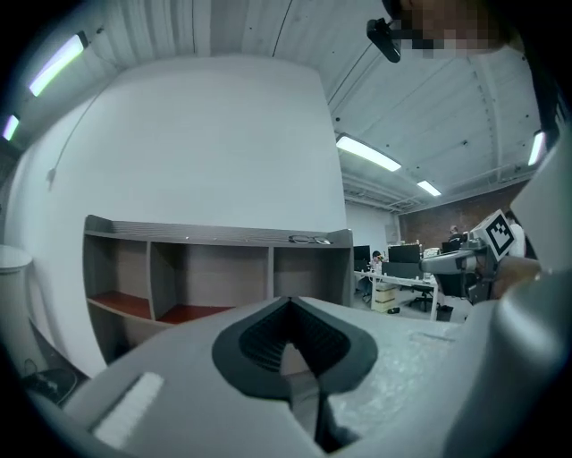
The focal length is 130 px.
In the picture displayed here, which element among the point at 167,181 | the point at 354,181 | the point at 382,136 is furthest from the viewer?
the point at 354,181

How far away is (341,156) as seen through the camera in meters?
2.063

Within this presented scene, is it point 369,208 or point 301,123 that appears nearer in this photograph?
point 301,123

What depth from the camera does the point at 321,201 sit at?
1.745ft

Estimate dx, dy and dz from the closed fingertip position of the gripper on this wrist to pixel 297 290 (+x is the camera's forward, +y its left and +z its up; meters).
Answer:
(0.347, -0.027, -0.161)

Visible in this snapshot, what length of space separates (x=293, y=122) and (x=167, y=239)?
706 millimetres

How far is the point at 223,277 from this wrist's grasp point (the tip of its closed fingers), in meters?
0.368

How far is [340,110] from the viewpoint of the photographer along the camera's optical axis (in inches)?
49.06

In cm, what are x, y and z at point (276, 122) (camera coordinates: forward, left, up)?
(52.9, 5.1, 50.8)

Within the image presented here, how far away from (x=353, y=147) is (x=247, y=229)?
162.3 cm

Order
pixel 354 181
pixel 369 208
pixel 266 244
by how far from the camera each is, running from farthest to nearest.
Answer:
pixel 369 208
pixel 354 181
pixel 266 244

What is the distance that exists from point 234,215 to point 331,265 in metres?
0.390

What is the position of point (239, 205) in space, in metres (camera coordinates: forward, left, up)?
(0.435, 0.163, 0.085)

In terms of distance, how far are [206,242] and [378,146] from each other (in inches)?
103.16

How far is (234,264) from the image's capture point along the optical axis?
41.0 centimetres

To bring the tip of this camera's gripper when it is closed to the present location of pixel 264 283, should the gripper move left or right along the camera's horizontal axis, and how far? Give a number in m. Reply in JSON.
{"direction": "left", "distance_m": 0.081}

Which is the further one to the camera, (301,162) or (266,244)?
(301,162)

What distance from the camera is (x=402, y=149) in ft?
5.490

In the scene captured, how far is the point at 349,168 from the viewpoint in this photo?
238.9 cm

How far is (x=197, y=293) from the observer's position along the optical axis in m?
0.361

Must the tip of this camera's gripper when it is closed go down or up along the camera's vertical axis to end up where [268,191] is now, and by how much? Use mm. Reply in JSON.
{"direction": "up", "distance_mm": 193}

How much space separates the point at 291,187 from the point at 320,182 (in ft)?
0.446

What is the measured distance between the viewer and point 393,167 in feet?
5.232

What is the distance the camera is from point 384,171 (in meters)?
2.320

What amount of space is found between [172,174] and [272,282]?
1.649 ft

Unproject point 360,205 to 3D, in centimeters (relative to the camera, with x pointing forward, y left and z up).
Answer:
(383.8, -226.9, 78.2)

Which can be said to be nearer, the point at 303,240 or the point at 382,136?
the point at 303,240
